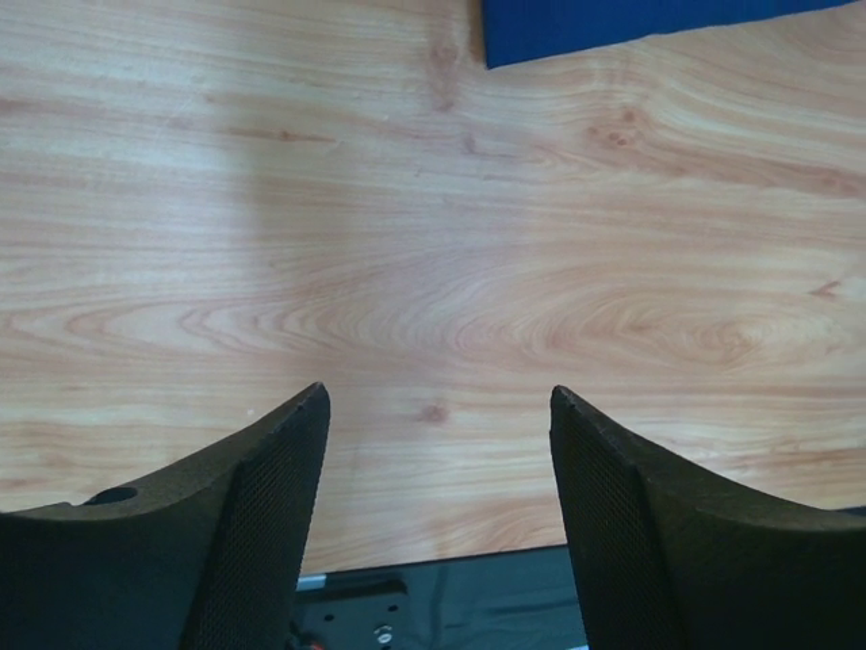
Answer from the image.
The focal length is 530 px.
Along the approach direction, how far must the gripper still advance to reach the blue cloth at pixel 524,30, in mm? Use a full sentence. The approach-axis offset between the TCP and the blue cloth at pixel 524,30 is 143 mm.
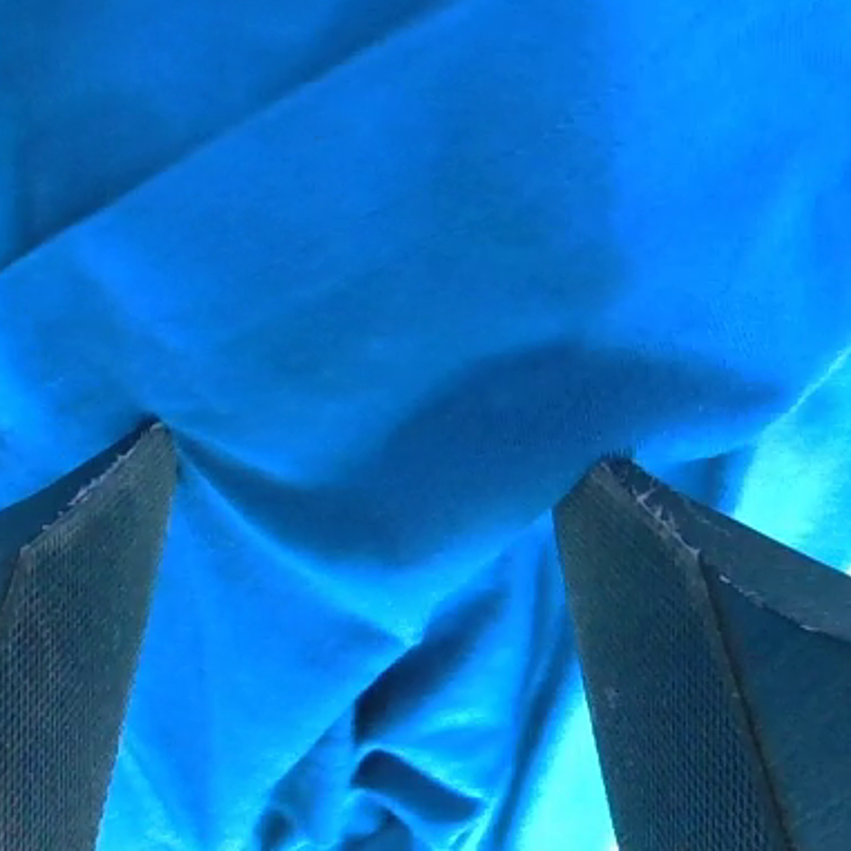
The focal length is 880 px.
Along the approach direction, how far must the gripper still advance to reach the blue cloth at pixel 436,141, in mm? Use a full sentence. The approach-axis offset between the TCP and the blue cloth at pixel 436,141 is 12 mm.
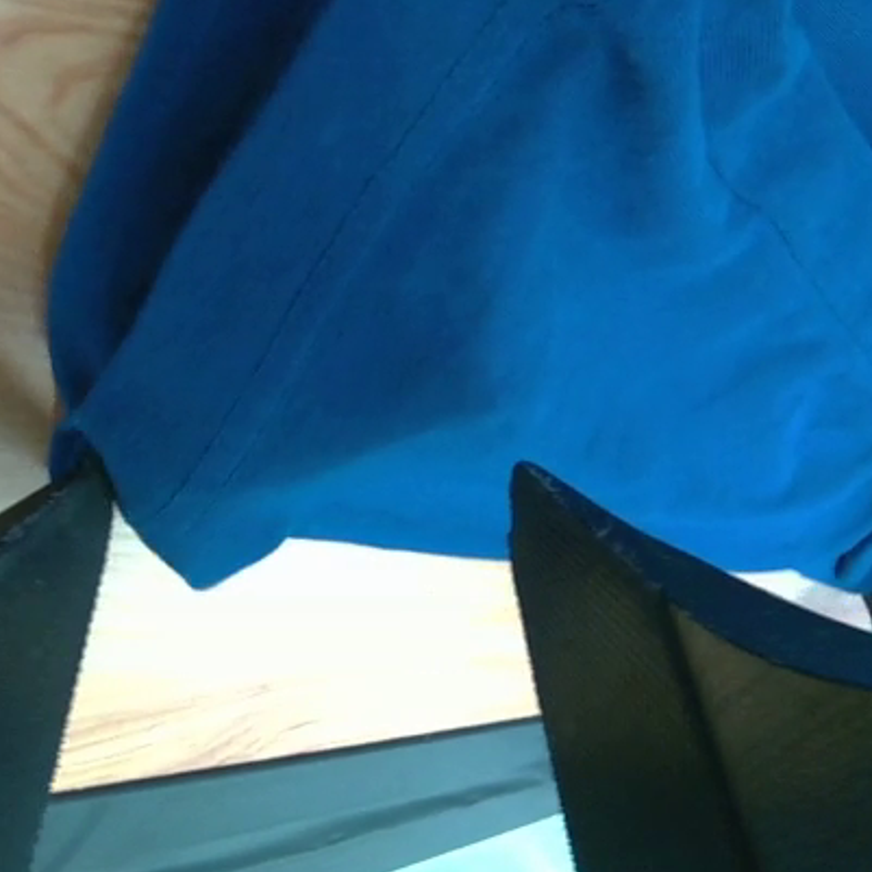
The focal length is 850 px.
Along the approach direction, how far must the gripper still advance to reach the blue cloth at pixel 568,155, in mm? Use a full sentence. The approach-axis offset between the TCP and the blue cloth at pixel 568,155 is 35 mm.
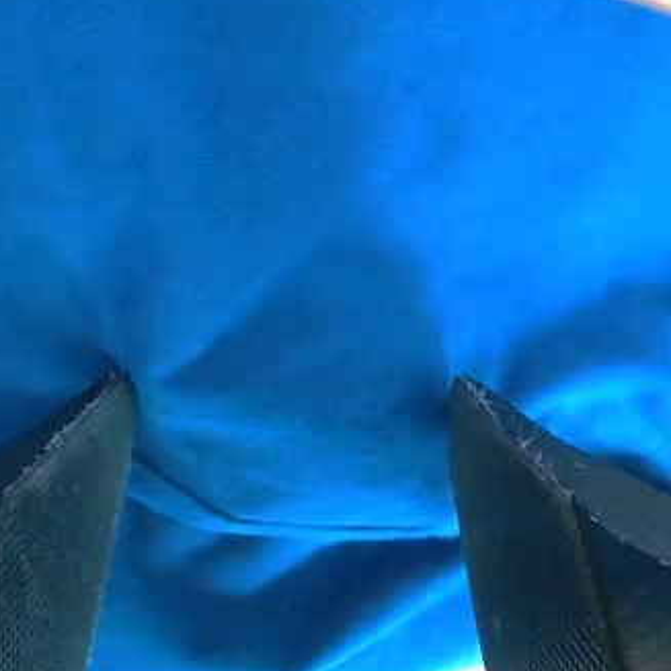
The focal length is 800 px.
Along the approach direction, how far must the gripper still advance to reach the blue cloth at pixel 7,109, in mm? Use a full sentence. The approach-axis offset between the TCP and the blue cloth at pixel 7,109 is 14 mm.
